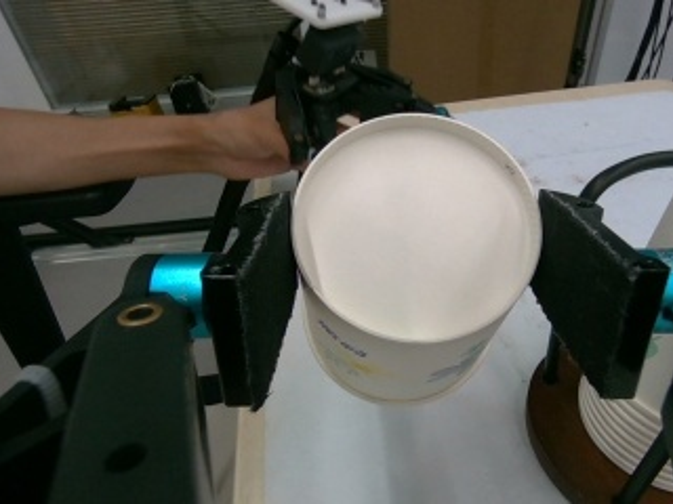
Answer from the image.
paper cup position in the image: (411, 261)
viewer distance to point (577, 267) (cm): 9
